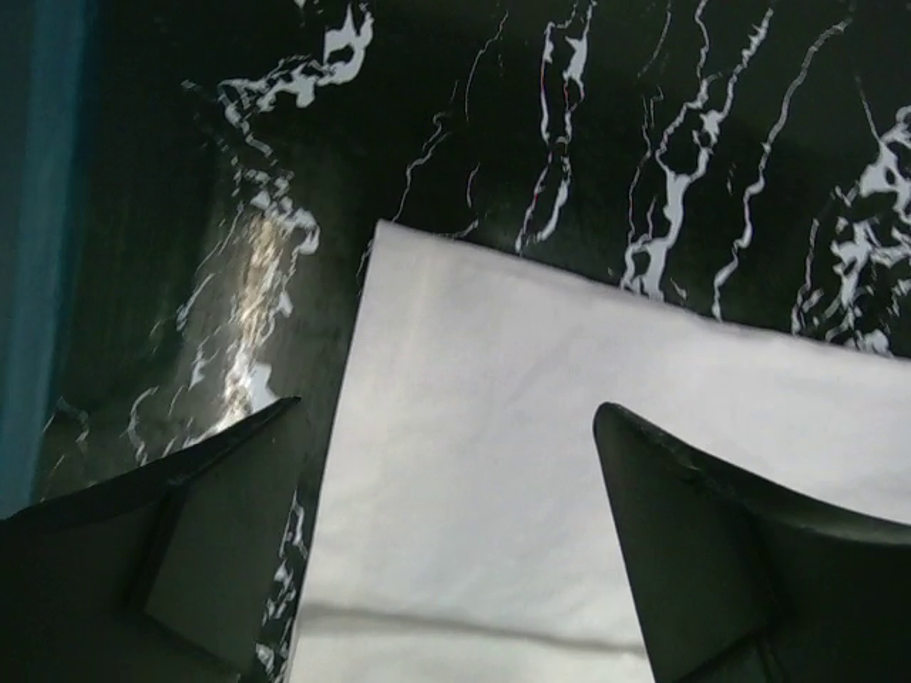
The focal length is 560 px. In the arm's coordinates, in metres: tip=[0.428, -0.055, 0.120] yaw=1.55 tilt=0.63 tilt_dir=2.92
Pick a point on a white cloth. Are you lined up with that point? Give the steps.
White cloth: at (466, 562)
Going straight down, the gripper lands at: (420, 333)
Error right in the image ≈ 0.024 m
Error up in the image ≈ -0.122 m
Image right, in the arm's axes = (cos(yaw), sin(yaw)) = (cos(1.55), sin(1.55)) = (0.021, 1.000)
Image up, in the arm's axes = (-sin(yaw), cos(yaw)) = (-1.000, 0.021)
Move = error right · image right + error up · image up = 0.024 · (0.021, 1.000) + (-0.122) · (-1.000, 0.021) = (0.123, 0.021) m
Target = tip + move = (0.428, -0.055) + (0.123, 0.021) = (0.551, -0.034) m
Distance to move = √(0.123² + 0.021²) = 0.125 m
Lined up (within 0.02 m)? 0.125 ≥ 0.02, so no
